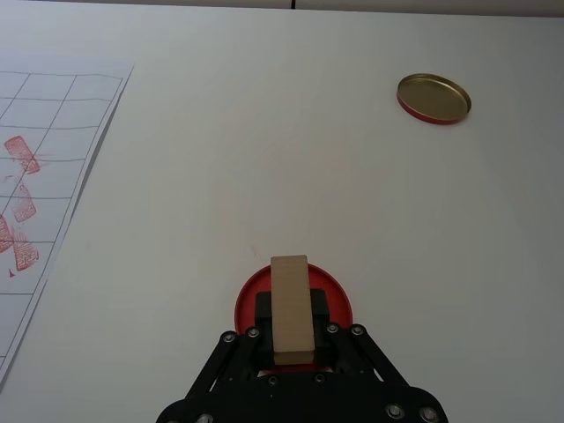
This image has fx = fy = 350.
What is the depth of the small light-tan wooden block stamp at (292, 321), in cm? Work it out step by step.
Actual size ≈ 4.9 cm
Opposite edges: (289, 255), (294, 364)
Size in pixels = √((294 − 289)² + (364 − 255)²) = 109 px
Distance from the camera = focal length × actual size ÷ size in pixels = 350 × 4.9 ÷ 109 = 15.7 cm
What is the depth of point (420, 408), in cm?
10.3
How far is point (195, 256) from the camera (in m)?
0.22
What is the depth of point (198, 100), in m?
0.29
